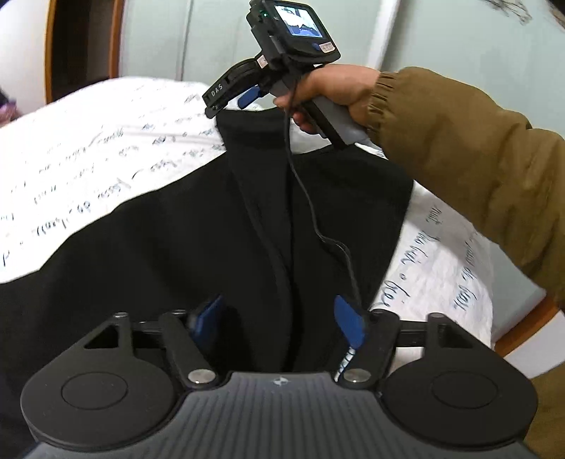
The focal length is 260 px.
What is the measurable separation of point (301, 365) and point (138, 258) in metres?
0.13

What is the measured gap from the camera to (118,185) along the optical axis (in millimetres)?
236

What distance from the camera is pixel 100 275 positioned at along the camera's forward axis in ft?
0.48

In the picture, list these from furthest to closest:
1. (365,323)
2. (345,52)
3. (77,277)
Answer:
(345,52)
(77,277)
(365,323)

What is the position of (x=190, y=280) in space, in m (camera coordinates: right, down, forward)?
(-0.058, 0.030, 0.164)

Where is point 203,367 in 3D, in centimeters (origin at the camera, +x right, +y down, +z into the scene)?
(-2.1, 3.6, 6.3)

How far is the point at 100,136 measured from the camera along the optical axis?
1.003 ft

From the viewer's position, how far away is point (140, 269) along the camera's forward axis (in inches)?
6.26

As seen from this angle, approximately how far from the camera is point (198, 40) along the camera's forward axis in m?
0.77

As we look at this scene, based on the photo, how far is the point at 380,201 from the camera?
281mm

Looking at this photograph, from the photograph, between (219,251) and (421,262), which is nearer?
(219,251)

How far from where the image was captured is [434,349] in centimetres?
6.6

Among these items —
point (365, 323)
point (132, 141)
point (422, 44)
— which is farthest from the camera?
point (422, 44)

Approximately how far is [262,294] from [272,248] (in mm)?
36

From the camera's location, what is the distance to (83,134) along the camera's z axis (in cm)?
30.7

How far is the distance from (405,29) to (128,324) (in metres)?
0.72

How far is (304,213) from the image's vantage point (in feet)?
0.77

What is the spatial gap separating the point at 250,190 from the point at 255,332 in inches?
5.16

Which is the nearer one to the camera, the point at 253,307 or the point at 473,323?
the point at 253,307

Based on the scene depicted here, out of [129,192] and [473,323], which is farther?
[129,192]

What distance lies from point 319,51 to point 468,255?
281mm

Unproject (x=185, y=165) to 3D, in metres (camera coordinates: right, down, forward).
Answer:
(-0.108, -0.079, 0.282)
